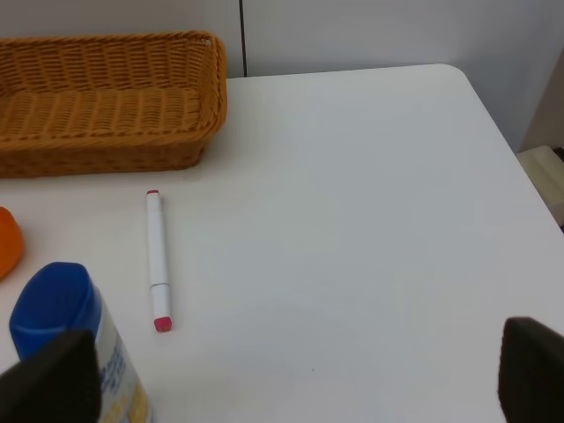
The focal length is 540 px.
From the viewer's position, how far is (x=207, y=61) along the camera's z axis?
0.610 m

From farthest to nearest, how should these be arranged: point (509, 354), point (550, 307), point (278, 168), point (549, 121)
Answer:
point (549, 121), point (278, 168), point (550, 307), point (509, 354)

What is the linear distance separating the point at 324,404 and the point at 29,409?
12.32 inches

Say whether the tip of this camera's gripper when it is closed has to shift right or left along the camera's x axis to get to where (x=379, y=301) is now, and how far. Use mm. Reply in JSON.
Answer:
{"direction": "right", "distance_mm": 74}

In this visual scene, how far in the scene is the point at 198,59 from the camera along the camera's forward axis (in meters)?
0.620

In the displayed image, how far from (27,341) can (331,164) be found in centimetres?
36.7

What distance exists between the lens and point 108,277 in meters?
0.452

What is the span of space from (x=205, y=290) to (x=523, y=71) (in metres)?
0.541

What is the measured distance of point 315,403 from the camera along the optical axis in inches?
14.93

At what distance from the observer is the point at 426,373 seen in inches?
15.57

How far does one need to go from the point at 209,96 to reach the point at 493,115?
0.432 metres

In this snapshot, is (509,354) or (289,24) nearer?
(509,354)

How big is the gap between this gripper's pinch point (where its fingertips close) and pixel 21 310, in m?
0.175

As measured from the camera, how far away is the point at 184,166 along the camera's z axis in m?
0.541

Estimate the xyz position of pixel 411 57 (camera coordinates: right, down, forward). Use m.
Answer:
(0.163, -0.200, 0.696)

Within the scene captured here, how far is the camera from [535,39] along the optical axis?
691 mm

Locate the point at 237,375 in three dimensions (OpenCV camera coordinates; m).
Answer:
(-0.034, 0.118, 0.392)

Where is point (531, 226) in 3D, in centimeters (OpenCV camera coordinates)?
(22.6, 1.2, 49.5)

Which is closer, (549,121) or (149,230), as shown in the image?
(149,230)

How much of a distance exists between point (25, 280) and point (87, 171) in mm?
129

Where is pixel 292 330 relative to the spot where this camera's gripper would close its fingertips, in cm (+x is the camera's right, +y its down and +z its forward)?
(0.3, 6.2, 29.7)

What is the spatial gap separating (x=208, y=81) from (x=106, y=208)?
181 mm

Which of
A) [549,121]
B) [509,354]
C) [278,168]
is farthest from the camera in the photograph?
[549,121]

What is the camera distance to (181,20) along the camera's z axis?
63.8 centimetres

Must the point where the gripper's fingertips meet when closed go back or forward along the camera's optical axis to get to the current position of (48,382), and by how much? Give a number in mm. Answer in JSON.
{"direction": "back", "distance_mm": 23}

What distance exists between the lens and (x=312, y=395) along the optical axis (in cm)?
38.3

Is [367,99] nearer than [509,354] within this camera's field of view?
No
